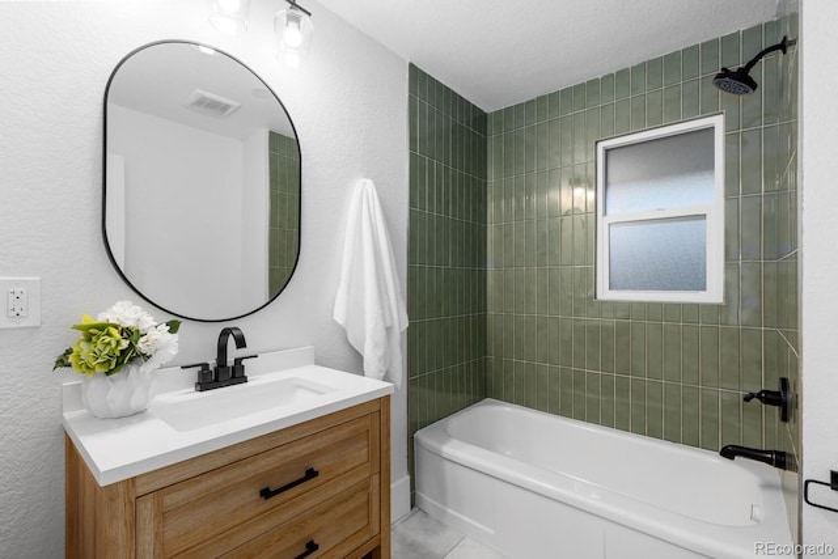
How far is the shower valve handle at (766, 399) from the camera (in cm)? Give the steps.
Opposite edges: (742, 399), (790, 399)
Actual span ≈ 17.6 cm
Span in pixels = 790 − 742 = 48 px
Focal length ≈ 390 px
Distance = focal length × actual span / span in pixels = 390 × 17.6 / 48 = 143.0 cm
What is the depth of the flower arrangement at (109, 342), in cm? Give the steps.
Opposite edges: (56, 358), (177, 353)
Actual span ≈ 31.5 cm
Span in pixels = √((177 − 56)² + (358 − 353)²) = 121 px
Distance = focal length × actual span / span in pixels = 390 × 31.5 / 121 = 101.5 cm
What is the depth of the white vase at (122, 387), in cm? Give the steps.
Opposite edges: (81, 390), (152, 390)
Actual span ≈ 18.4 cm
Span in pixels = 152 − 81 = 71 px
Distance = focal length × actual span / span in pixels = 390 × 18.4 / 71 = 101.1 cm
